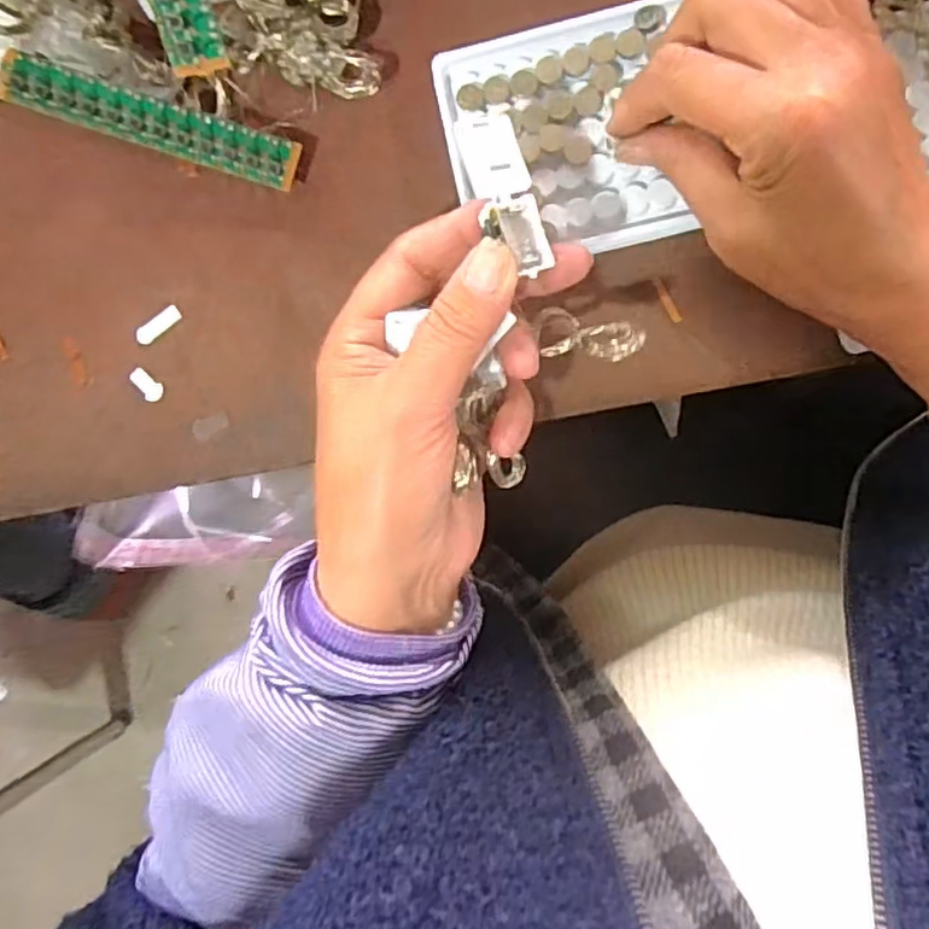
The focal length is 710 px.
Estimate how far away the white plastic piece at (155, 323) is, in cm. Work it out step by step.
Endpoints: (137, 342), (179, 310)
Physical size ≈ 2.5 cm
Size in pixels = √((179 - 137)² + (342 - 310)²) = 53 px
Depth = focal length × physical size / size in pixels = 710 × 2.5 / 53 = 33.5 cm
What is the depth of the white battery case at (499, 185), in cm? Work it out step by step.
Endpoints: (480, 113), (530, 279)
Physical size ≈ 5.9 cm
Size in pixels = √((530 - 480)² + (279 - 113)²) = 173 px
Depth = focal length × physical size / size in pixels = 710 × 5.9 / 173 = 24.2 cm
